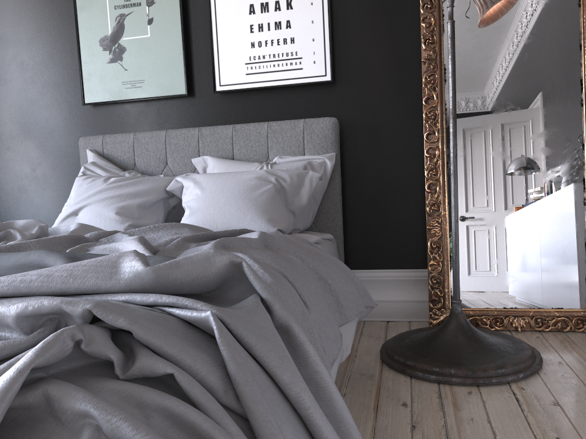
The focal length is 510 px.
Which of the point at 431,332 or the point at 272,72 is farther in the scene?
the point at 272,72

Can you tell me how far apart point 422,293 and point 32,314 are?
267cm

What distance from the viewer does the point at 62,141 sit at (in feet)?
12.0

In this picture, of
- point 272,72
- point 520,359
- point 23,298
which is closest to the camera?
point 23,298

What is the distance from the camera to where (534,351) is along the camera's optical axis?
243 cm

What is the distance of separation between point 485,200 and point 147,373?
2533 millimetres

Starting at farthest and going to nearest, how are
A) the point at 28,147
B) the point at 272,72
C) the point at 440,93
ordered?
the point at 28,147 → the point at 272,72 → the point at 440,93

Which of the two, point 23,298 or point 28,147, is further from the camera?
point 28,147

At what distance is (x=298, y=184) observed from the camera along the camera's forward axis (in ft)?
9.14

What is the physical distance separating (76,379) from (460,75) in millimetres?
2755

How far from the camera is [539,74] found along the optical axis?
286 centimetres

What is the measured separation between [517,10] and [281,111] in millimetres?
1486

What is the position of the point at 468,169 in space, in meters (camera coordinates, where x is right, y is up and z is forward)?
(1.02, 0.35, 2.95)

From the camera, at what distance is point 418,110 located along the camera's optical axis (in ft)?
10.2

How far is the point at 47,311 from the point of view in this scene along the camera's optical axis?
0.85m

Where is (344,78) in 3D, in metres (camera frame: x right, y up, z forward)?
(0.32, 0.95, 3.18)

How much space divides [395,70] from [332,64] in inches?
15.2

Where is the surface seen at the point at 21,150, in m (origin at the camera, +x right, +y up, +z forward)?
(-2.00, 0.59, 3.74)

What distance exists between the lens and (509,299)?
2.91 meters

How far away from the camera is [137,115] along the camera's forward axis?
3.51 m

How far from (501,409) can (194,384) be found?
1.55 metres

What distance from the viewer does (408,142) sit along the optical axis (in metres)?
3.14

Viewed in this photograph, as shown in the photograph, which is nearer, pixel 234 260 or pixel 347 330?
pixel 234 260
